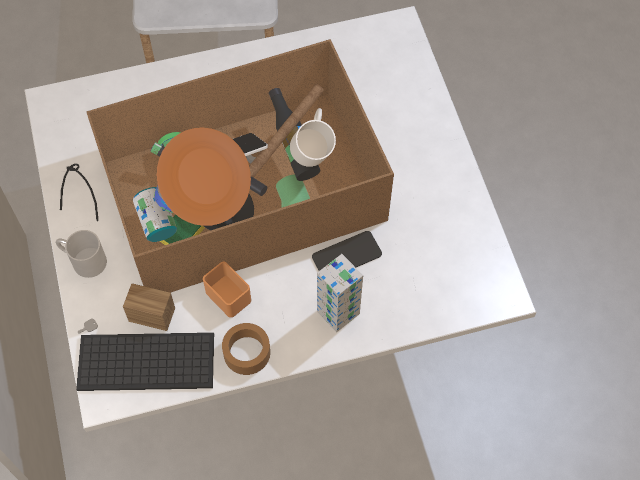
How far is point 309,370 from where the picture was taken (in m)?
2.372

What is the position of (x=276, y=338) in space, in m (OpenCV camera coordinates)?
(-0.099, 0.224, 2.405)

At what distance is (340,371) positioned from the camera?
124.33 inches

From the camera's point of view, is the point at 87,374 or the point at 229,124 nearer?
the point at 87,374

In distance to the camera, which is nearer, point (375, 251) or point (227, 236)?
point (227, 236)

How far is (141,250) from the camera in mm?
2504

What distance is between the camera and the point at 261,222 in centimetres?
232.3

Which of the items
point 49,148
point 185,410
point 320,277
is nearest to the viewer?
point 320,277

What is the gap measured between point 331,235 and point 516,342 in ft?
3.140

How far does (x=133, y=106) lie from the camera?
246.3 centimetres

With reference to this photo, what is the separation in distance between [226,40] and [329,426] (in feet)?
4.752

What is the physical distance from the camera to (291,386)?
3.136 m

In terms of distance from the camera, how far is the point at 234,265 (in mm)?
2455

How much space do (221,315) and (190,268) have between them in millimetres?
135

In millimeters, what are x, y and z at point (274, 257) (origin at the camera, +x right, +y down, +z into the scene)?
(-107, 41, 2494)

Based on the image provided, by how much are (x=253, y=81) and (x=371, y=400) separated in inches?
42.29

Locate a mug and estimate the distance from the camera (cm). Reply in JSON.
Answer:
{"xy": [84, 253], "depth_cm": 249.9}

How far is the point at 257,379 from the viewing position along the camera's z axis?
2360mm
